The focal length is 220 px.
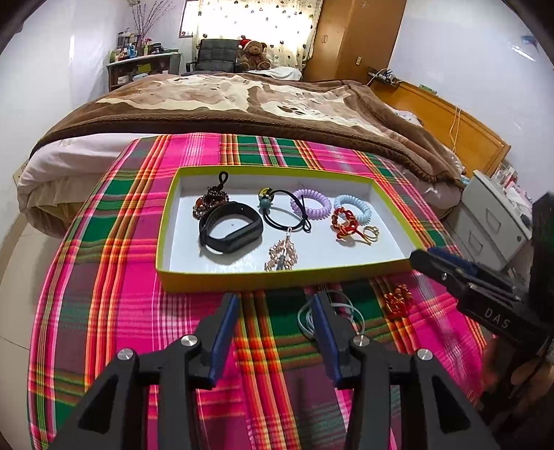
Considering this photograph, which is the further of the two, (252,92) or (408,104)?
(408,104)

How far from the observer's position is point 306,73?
2.115m

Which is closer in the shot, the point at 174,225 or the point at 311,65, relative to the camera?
the point at 174,225

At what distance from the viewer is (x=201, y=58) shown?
178.1 cm

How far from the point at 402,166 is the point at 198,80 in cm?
126.5

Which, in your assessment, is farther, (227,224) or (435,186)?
(435,186)

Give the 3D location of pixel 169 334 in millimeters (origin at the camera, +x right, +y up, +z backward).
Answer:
(-81, -81, -137)

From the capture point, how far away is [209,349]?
6.9cm

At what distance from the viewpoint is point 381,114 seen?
3.750 feet

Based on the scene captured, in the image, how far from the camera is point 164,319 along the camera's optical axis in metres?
0.145

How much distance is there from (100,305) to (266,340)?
0.146 meters

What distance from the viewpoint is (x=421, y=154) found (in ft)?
2.481

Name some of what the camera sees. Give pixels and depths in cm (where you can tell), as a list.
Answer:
- shallow green-rimmed tray (263,276): 16.3 cm
- black hair tie (284,217)
- grey cabinet (493,217)
- purple coil (310,204): 28.3 cm
- red-gold ornament (397,300): 19.6 cm
- plaid cloth (108,300): 14.0 cm

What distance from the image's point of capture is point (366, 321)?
0.589 ft

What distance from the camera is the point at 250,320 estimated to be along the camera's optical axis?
0.162 metres

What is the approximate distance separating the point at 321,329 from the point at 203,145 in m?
0.357

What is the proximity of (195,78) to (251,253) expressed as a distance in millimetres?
1546

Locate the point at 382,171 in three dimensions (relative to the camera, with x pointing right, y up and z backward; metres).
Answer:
(0.227, 0.119, -0.428)
